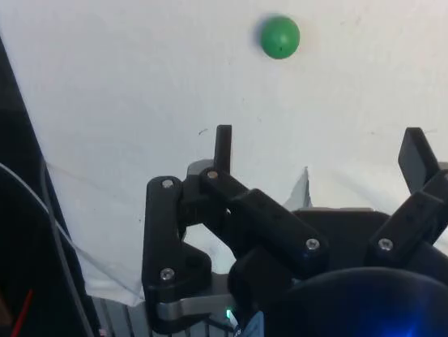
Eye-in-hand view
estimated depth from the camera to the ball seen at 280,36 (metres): 0.516
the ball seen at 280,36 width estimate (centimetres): 4.0
